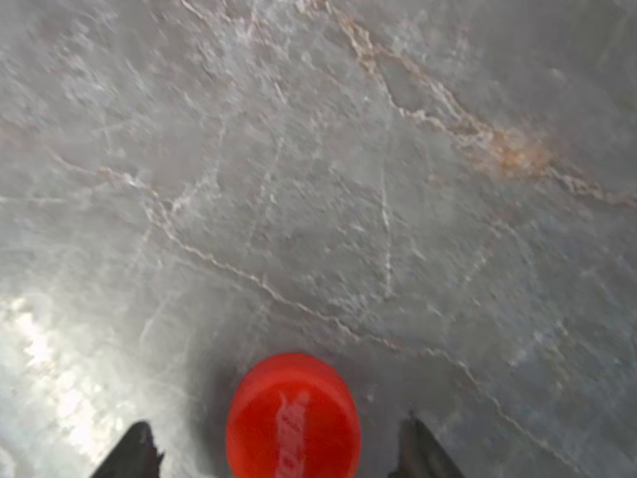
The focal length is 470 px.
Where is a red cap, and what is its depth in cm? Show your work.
Position in the image: (293, 431)
Opposite edges: (226, 435), (360, 435)
Span in pixels = 360 - 226 = 134 px
Real span ≈ 2.8 cm
Distance = focal length × real span / span in pixels = 470 × 2.8 / 134 = 9.8 cm
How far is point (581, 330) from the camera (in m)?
0.108
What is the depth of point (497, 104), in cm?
11.3
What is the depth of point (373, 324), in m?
0.110
